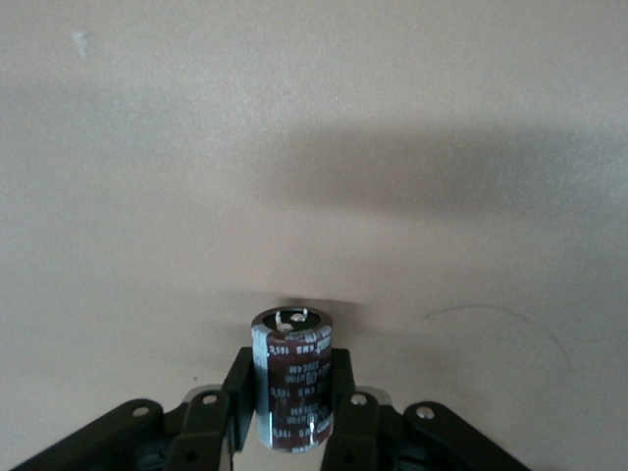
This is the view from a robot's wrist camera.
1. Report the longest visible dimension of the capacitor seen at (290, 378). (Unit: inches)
2.1 in.
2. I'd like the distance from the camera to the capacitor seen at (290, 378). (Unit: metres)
0.132 m.
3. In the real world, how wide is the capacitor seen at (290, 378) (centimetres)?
2.7 cm.
